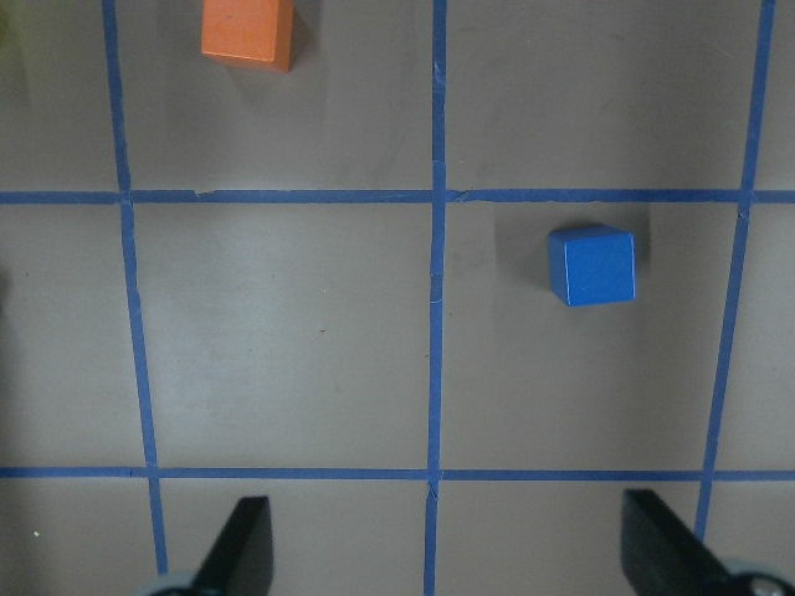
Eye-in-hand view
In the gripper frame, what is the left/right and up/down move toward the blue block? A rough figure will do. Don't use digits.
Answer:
right twelve centimetres / up six centimetres
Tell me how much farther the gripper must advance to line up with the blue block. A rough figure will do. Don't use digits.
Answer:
twenty-six centimetres
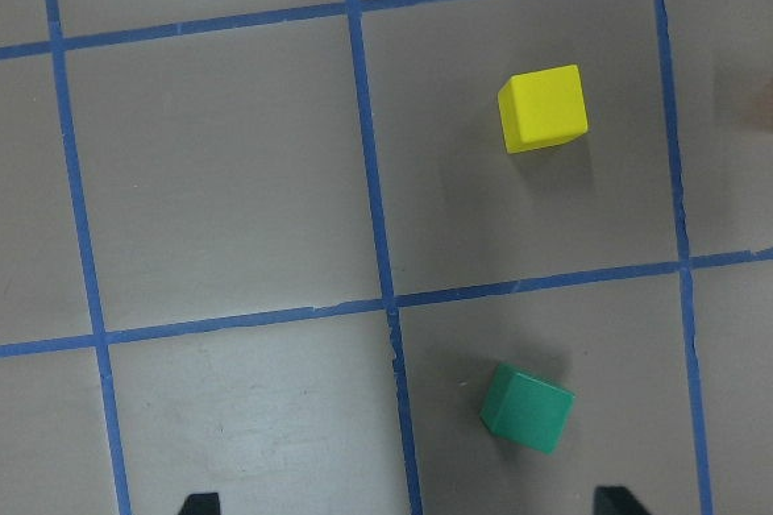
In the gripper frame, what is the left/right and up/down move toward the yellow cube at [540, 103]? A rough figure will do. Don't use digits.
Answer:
right twelve centimetres / up sixteen centimetres
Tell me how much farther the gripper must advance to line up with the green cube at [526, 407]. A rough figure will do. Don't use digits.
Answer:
twenty-nine centimetres
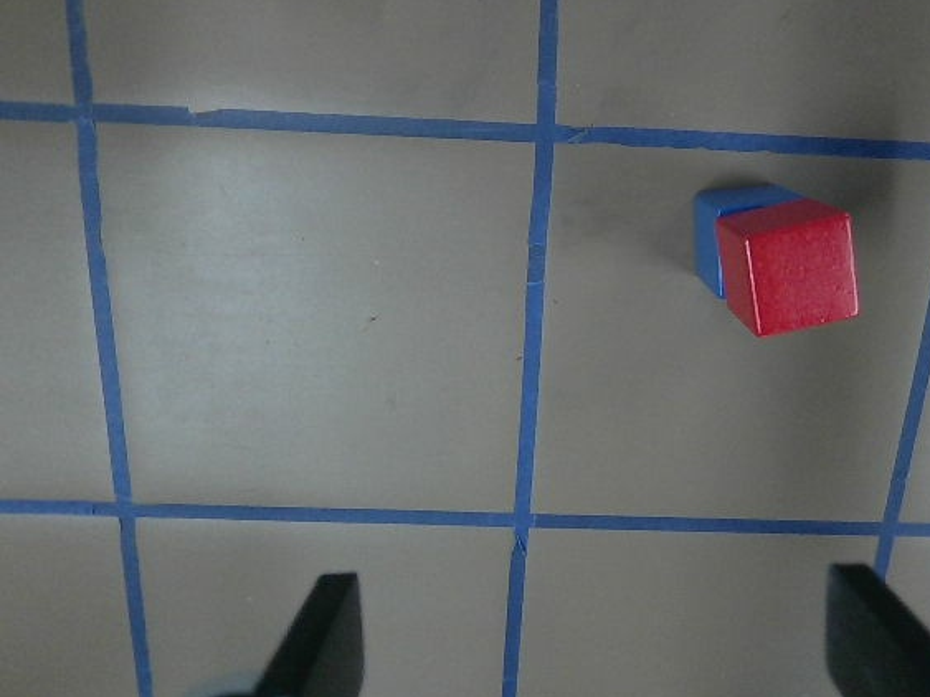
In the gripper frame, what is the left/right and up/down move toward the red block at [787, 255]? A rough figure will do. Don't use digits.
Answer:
right ten centimetres / up six centimetres
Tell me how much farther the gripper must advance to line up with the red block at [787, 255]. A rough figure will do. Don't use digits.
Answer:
nineteen centimetres
